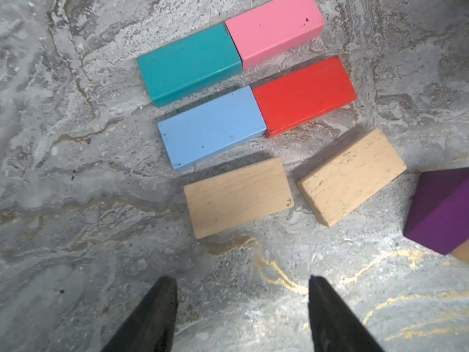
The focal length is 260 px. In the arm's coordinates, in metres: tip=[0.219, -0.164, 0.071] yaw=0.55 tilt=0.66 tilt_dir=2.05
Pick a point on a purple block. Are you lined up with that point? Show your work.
Purple block: pixel (461, 199)
Going straight down, the gripper lands at: (237, 255)
Offset right in the picture ≈ 0.120 m
Offset up in the picture ≈ 0.031 m
Picture right, in the arm's axes = (cos(yaw), sin(yaw)) = (cos(0.55), sin(0.55)) = (0.853, 0.523)
Picture up, in the arm's axes = (-sin(yaw), cos(yaw)) = (-0.523, 0.853)
Move = offset right * picture right + offset up * picture up = 0.120 * (0.853, 0.523) + 0.031 * (-0.523, 0.853) = (0.086, 0.089) m
New position = tip + move = (0.219, -0.164) + (0.086, 0.089) = (0.305, -0.075) m
Distance to move = sqrt(0.086^2 + 0.089^2) = 0.124 m
Lined up (within 0.02 m)? 0.124 >= 0.02, so no
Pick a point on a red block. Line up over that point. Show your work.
Red block: pixel (306, 94)
Going straight down, the gripper lands at: (237, 255)
Offset right in the picture ≈ 0.042 m
Offset up in the picture ≈ 0.090 m
Picture right, in the arm's axes = (cos(yaw), sin(yaw)) = (cos(0.55), sin(0.55)) = (0.853, 0.523)
Picture up, in the arm's axes = (-sin(yaw), cos(yaw)) = (-0.523, 0.853)
Move = offset right * picture right + offset up * picture up = 0.042 * (0.853, 0.523) + 0.090 * (-0.523, 0.853) = (-0.011, 0.099) m
New position = tip + move = (0.219, -0.164) + (-0.011, 0.099) = (0.208, -0.065) m
Distance to move = sqrt((-0.011)^2 + 0.099^2) = 0.100 m
Lined up before the move (within 0.02 m)? 0.100 >= 0.02, so no
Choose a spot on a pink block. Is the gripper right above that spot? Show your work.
Pink block: pixel (270, 29)
Going straight down, the gripper lands at: (237, 255)
Offset right in the picture ≈ 0.020 m
Offset up in the picture ≈ 0.131 m
Picture right, in the arm's axes = (cos(yaw), sin(yaw)) = (cos(0.55), sin(0.55)) = (0.853, 0.523)
Picture up, in the arm's axes = (-sin(yaw), cos(yaw)) = (-0.523, 0.853)
Move = offset right * picture right + offset up * picture up = 0.020 * (0.853, 0.523) + 0.131 * (-0.523, 0.853) = (-0.051, 0.122) m
New position = tip + move = (0.219, -0.164) + (-0.051, 0.122) = (0.168, -0.042) m
Distance to move = sqrt((-0.051)^2 + 0.122^2) = 0.132 m
Lined up (within 0.02 m)? 0.132 >= 0.02, so no
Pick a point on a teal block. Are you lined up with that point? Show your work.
Teal block: pixel (200, 59)
Going straight down, the gripper lands at: (237, 255)
Offset right in the picture ≈ -0.024 m
Offset up in the picture ≈ 0.111 m
Picture right, in the arm's axes = (cos(yaw), sin(yaw)) = (cos(0.55), sin(0.55)) = (0.853, 0.523)
Picture up, in the arm's axes = (-sin(yaw), cos(yaw)) = (-0.523, 0.853)
Move = offset right * picture right + offset up * picture up = -0.024 * (0.853, 0.523) + 0.111 * (-0.523, 0.853) = (-0.079, 0.082) m
New position = tip + move = (0.219, -0.164) + (-0.079, 0.082) = (0.140, -0.082) m
Distance to move = sqrt((-0.079)^2 + 0.082^2) = 0.114 m
Lined up (within 0.02 m)? 0.114 >= 0.02, so no
